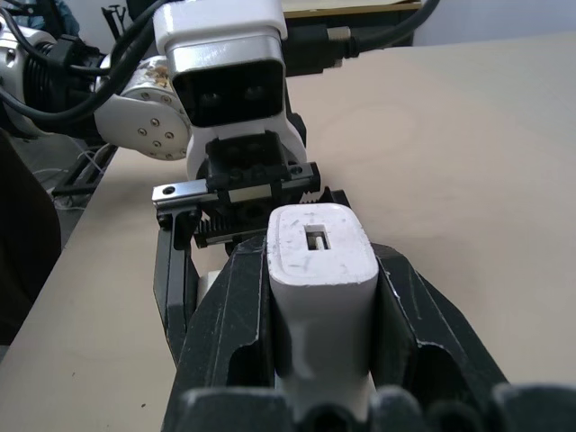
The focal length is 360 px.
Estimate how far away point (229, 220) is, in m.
0.16
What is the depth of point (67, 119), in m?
0.17
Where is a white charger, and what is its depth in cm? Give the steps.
Position in the image: (322, 265)
Endpoints: (278, 312), (371, 312)
Size in pixels = 371 − 278 = 93 px
Actual size ≈ 1.8 cm
Distance = focal length × actual size ÷ size in pixels = 360 × 1.8 ÷ 93 = 7.0 cm
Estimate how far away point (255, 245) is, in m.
0.08
